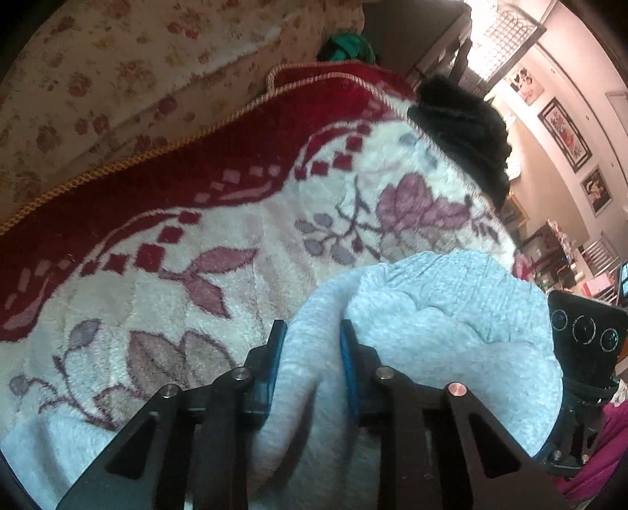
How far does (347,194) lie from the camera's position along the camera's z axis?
11.85 inches

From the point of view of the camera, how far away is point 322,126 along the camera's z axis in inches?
11.65

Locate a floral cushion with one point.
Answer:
(98, 79)

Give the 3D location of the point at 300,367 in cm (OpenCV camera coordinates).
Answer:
(-0.5, 4.0, 8.8)

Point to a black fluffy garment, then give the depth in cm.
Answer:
(463, 133), 29.9 cm

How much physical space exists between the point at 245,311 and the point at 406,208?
0.775 feet

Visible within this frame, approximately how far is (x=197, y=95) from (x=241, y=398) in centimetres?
32.2

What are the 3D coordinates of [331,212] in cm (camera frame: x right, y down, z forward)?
(2.3, -6.4, 29.5)

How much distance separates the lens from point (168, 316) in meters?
0.14

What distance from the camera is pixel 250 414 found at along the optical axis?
0.06 metres

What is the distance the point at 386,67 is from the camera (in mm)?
562

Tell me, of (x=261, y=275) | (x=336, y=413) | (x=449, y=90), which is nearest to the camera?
(x=336, y=413)

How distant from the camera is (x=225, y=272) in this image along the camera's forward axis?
0.606 ft

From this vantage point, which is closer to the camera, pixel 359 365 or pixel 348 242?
pixel 359 365

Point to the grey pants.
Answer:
[451,326]

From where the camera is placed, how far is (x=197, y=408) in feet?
0.21

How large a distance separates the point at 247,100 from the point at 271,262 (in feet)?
0.85

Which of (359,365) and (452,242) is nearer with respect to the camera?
(359,365)

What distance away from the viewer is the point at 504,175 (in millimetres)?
318

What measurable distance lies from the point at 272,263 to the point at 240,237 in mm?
39
